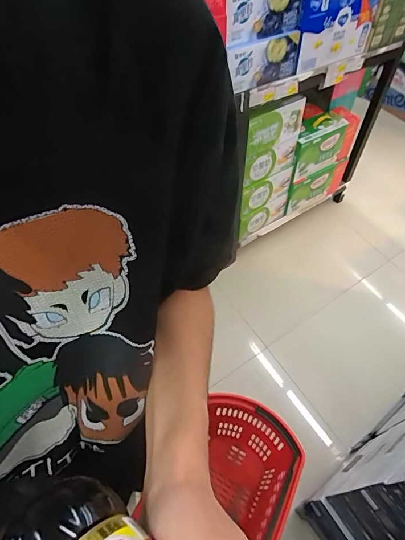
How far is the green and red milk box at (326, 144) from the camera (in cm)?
142.2
